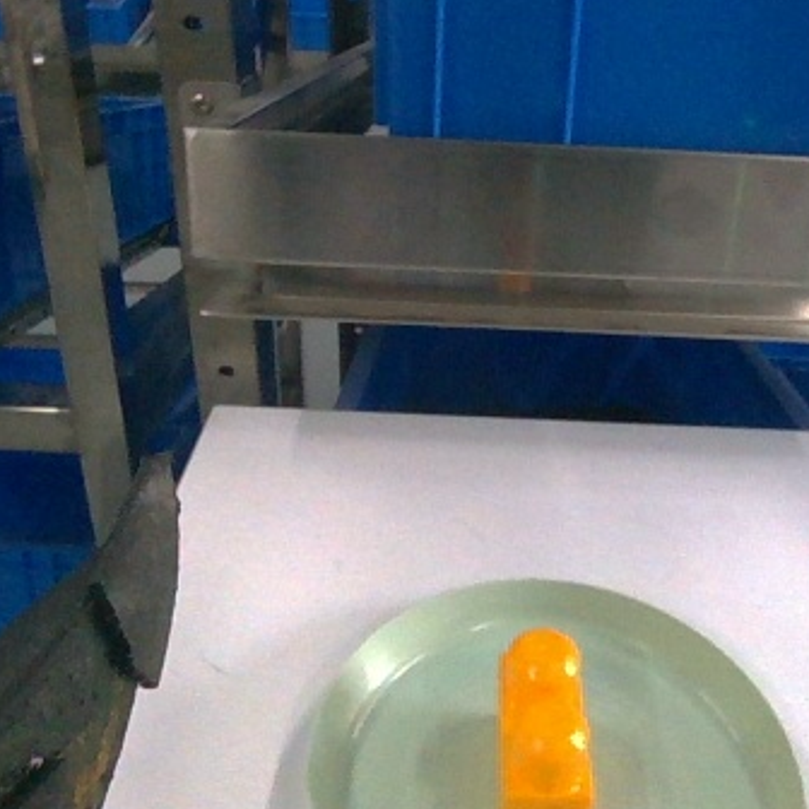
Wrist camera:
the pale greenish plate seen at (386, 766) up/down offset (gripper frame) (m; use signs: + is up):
-0.255
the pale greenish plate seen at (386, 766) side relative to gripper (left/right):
left
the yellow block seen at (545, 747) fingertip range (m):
0.246
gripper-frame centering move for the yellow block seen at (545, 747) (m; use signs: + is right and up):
0.016, -0.207
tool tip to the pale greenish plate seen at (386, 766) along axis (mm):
160
